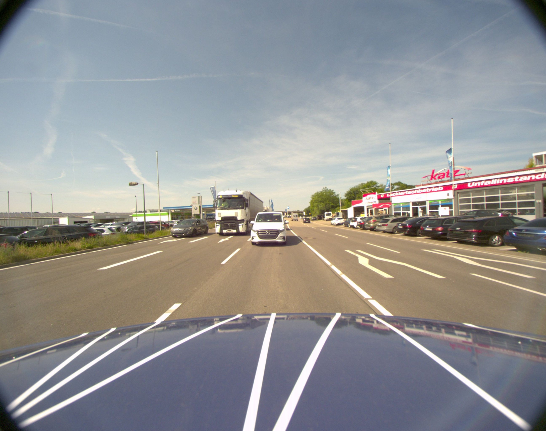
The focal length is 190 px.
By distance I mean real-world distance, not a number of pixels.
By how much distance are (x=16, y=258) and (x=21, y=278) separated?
6.41 ft

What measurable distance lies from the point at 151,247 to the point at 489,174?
119ft

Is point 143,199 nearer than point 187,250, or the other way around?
point 187,250

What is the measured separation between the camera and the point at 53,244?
8270mm

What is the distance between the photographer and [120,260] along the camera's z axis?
25.5ft

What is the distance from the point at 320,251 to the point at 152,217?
66162 mm

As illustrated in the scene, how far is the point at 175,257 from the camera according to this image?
8.15 m

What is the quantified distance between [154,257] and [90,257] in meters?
2.86

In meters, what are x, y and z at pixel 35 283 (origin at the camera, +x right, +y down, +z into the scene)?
(-6.46, 1.78, 5.19)

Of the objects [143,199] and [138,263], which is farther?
[143,199]

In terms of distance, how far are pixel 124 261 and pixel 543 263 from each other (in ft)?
49.8

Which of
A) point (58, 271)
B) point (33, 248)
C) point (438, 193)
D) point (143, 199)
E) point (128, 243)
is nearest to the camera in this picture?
point (58, 271)

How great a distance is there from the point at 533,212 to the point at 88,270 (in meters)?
30.8

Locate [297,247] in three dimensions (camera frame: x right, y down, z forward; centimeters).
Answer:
(123, 154, 989)

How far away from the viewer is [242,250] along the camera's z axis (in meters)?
9.62

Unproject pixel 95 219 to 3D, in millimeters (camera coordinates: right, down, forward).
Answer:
(-44271, 409, 47507)

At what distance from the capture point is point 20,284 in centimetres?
515

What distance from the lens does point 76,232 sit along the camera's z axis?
10.5 meters

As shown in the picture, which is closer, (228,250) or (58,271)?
(58,271)

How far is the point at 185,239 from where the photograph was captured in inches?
577

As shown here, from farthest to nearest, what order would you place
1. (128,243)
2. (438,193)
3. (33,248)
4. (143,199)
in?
(438,193), (143,199), (128,243), (33,248)

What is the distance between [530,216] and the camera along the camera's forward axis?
1712 centimetres

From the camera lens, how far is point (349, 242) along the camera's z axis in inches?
456
